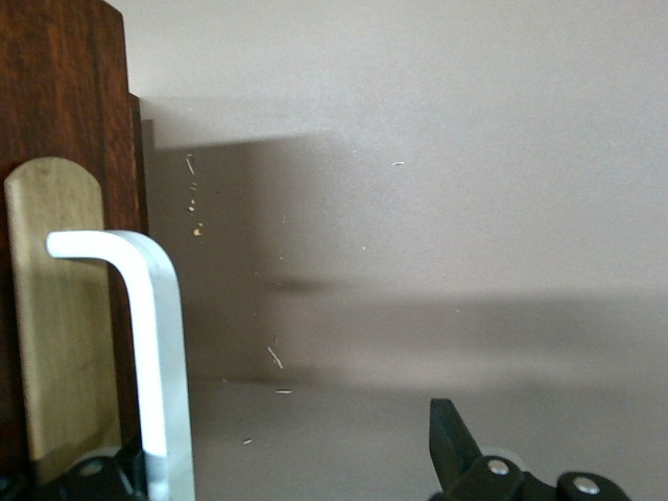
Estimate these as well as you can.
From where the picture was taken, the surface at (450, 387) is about 254 millimetres away.
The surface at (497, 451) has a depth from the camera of 251 millimetres.
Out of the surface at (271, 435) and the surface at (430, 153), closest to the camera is the surface at (430, 153).
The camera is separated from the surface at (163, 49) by 272 millimetres.
